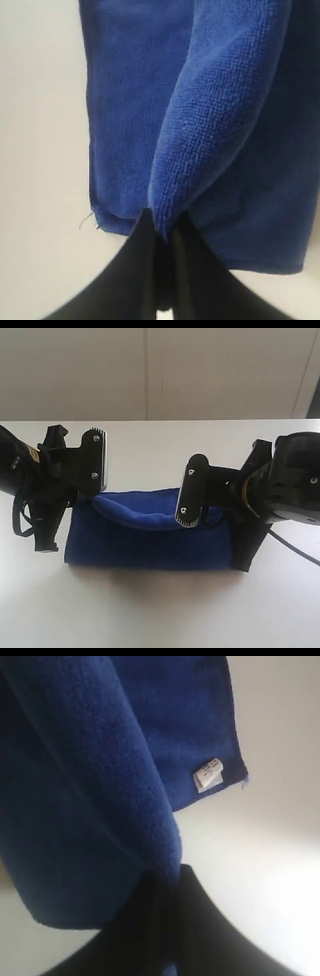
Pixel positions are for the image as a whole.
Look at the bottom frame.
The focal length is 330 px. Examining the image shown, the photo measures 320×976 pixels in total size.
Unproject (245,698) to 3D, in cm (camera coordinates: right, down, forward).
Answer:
(7.6, -10.5, 28.8)

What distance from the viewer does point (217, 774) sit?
0.260 m

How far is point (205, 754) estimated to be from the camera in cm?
25.0

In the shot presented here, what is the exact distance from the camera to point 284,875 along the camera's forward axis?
36.5 centimetres

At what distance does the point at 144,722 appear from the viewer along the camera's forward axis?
0.214m

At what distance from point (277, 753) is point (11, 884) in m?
0.264

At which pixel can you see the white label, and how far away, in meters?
(208, 774), 0.254 meters

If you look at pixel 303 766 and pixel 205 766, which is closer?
pixel 205 766

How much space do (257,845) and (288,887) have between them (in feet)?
0.275

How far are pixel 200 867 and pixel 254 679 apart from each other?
0.573 ft

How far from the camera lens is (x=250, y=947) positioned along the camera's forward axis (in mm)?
71

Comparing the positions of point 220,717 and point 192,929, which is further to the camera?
point 220,717

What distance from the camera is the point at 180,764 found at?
23.7 centimetres

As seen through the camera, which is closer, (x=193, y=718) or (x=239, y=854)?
(x=193, y=718)

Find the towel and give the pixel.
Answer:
(76,789)

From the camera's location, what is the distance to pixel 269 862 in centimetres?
34.4

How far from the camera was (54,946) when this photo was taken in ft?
0.700

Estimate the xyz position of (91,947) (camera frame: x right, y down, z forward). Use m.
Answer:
(-0.014, 0.027, 0.070)
